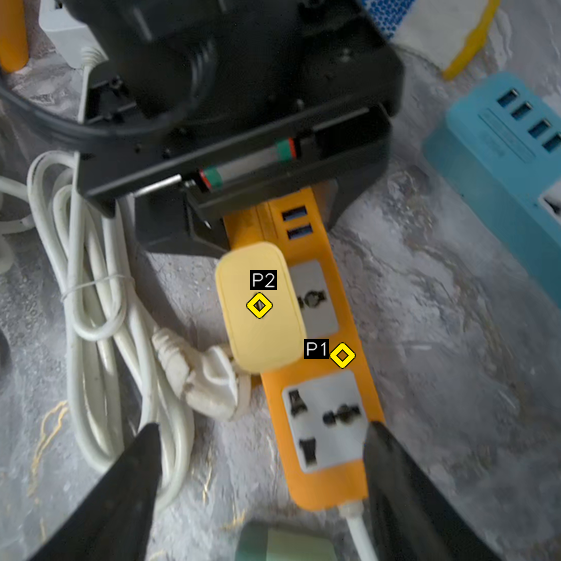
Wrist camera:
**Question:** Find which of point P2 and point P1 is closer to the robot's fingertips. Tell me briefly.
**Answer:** closer: point P2

